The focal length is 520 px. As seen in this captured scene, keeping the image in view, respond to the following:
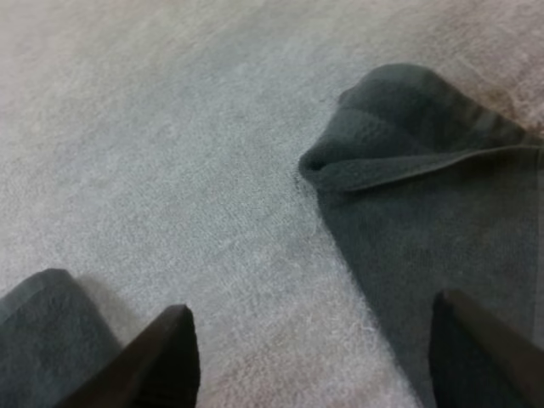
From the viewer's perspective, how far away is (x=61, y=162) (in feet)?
1.37

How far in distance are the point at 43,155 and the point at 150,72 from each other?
111mm

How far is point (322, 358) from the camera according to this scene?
0.34 m

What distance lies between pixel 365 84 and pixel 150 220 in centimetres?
19.2

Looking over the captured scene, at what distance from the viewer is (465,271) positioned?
0.34m

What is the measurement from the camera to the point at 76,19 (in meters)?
0.47

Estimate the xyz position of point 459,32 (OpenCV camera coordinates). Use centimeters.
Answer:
(14.5, -14.5, 42.3)

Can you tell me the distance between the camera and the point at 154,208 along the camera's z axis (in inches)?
15.53

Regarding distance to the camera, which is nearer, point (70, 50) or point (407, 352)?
point (407, 352)

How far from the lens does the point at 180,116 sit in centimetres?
42.3

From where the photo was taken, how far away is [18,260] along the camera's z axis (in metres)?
0.39

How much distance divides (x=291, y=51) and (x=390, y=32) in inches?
3.28

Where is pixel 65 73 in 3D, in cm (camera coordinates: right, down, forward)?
(-18.5, -12.0, 45.1)

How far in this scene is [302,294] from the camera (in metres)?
0.36

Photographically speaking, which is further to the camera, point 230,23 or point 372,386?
point 230,23

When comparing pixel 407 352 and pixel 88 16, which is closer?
pixel 407 352

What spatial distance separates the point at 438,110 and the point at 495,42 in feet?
0.32

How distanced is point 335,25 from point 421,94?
4.50 inches

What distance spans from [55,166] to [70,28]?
0.14 meters

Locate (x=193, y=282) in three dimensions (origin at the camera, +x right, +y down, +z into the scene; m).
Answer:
(-0.062, 0.050, 0.369)

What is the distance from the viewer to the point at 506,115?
1.285 feet
